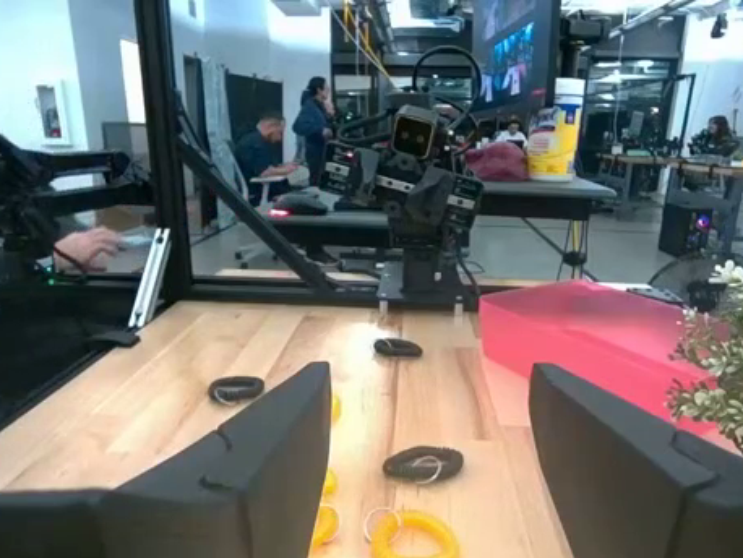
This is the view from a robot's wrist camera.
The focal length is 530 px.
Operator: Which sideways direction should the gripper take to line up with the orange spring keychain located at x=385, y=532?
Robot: left
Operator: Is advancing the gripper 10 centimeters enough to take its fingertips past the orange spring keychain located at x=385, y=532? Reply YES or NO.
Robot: NO
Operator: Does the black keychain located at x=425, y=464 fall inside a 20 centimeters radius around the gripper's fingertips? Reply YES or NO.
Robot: NO
